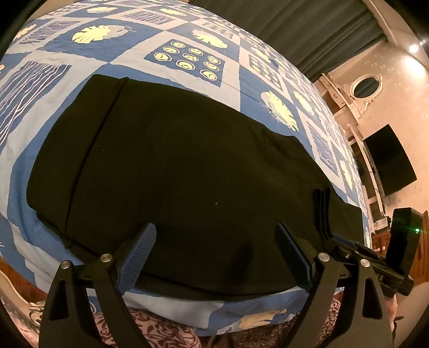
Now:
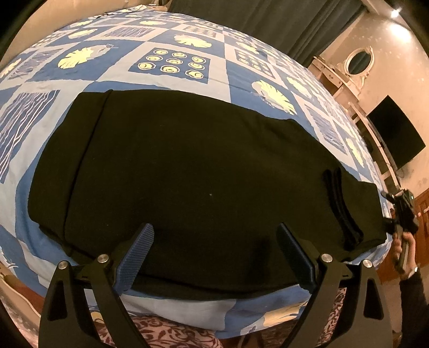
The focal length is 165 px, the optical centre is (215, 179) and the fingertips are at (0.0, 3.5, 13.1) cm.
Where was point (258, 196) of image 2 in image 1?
[257, 208]
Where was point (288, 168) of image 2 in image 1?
[285, 184]
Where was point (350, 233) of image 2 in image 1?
[331, 252]
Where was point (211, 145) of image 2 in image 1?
[221, 153]
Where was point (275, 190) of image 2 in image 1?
[272, 204]
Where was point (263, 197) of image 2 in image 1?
[261, 209]
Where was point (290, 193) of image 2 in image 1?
[284, 208]
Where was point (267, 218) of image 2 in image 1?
[262, 229]
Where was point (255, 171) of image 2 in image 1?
[256, 184]
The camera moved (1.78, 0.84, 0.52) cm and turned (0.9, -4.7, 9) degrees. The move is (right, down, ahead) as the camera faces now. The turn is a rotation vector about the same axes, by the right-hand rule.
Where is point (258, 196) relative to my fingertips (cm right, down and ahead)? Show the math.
Match in image 1: (257, 208)
Lens distortion: small
Corrected for the turn = (257, 208) rotated by (-0.9, 4.7, -9) degrees = (276, 203)
Parallax in x = 276 - 258 = 18 px
Pixels from centre = 276 - 215 = 61 px
Depth = (focal length * move right - pixels from centre * move ahead) / parallax = (165 * 1.78 - 61 * 0.52) / 18 = (293.7 - 31.72) / 18 = 261.98 / 18 = 14.6 cm
Right of the camera ~ 4.0 cm
Down from the camera ~ 1.6 cm
From the fingertips = (right, down, depth) - fingertips = (4.0, 1.6, 14.6) - (0.0, 3.5, 13.1) = (4.0, -1.9, 1.5) cm
Is that point where the fingertips would close? no
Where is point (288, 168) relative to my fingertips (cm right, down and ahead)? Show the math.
Match in image 1: (285, 184)
Lens distortion: small
Corrected for the turn = (285, 184) rotated by (-0.9, 4.7, -9) degrees = (302, 174)
Parallax in x = 302 - 288 = 14 px
Pixels from centre = 302 - 215 = 87 px
Depth = (focal length * move right - pixels from centre * move ahead) / parallax = (165 * 1.78 - 87 * 0.52) / 14 = (293.7 - 45.24) / 14 = 248.46 / 14 = 17.7 cm
Right of the camera ~ 8.5 cm
Down from the camera ~ -1.3 cm
From the fingertips = (right, down, depth) - fingertips = (8.5, -1.3, 17.7) - (0.0, 3.5, 13.1) = (8.5, -4.8, 4.6) cm
Is that point where the fingertips would close? no
